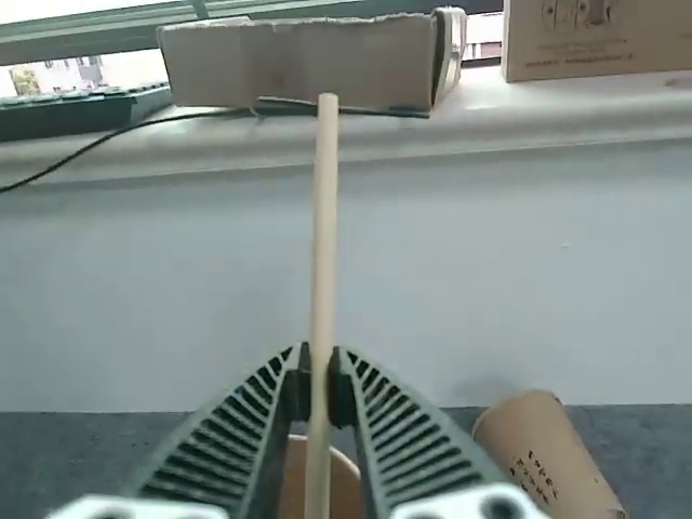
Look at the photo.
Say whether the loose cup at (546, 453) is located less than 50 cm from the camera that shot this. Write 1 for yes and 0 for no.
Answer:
1
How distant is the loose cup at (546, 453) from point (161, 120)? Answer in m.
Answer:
0.353
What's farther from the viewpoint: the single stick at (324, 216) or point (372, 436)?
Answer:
single stick at (324, 216)
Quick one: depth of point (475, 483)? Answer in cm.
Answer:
8.0
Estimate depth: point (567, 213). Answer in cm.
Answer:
34.9
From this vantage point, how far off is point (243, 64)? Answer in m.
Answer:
0.340
